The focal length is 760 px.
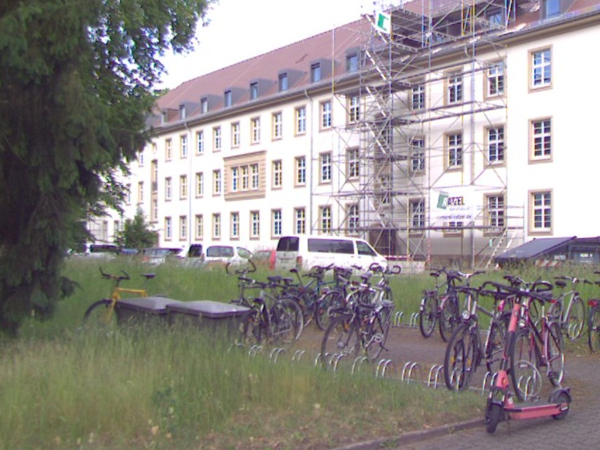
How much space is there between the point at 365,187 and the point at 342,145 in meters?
3.76

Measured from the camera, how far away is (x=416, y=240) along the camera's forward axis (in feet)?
144

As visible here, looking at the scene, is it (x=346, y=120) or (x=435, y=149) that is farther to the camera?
(x=346, y=120)

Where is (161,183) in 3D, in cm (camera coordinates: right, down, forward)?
(-1253, -362, 7132)

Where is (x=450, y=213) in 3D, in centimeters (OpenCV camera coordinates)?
(765, -56, 3761)

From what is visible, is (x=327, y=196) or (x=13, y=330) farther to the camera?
(x=327, y=196)

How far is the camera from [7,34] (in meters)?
6.84

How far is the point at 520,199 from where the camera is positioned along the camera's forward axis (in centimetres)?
3774

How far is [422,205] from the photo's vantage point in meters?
39.4

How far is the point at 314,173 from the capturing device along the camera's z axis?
52201 millimetres

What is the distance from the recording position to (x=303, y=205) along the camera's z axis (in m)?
53.0

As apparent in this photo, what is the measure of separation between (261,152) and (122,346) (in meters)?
50.7

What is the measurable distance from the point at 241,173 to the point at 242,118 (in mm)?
4198

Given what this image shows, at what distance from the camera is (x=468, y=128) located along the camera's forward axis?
40720mm

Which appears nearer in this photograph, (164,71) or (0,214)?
(0,214)

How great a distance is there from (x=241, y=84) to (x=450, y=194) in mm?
33239

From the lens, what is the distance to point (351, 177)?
4883cm

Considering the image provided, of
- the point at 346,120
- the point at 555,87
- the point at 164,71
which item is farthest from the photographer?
the point at 346,120

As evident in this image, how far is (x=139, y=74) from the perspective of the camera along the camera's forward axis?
27.7m

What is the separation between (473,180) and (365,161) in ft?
30.4

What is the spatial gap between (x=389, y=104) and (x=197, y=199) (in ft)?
81.5

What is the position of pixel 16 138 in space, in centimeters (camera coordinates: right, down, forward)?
(-287, -84, 806)

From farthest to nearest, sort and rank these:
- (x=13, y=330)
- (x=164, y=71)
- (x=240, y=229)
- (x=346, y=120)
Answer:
(x=240, y=229), (x=346, y=120), (x=164, y=71), (x=13, y=330)
